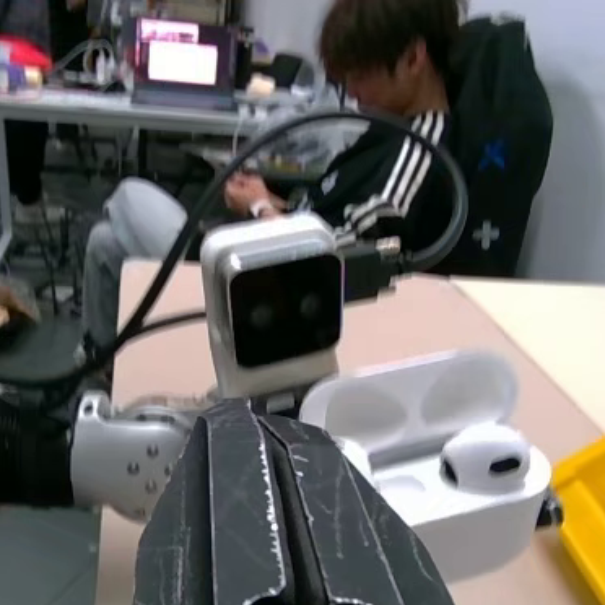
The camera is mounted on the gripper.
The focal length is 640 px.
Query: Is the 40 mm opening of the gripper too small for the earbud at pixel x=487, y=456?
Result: No.
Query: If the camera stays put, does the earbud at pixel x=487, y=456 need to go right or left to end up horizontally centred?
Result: left
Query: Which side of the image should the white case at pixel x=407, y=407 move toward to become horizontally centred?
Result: left
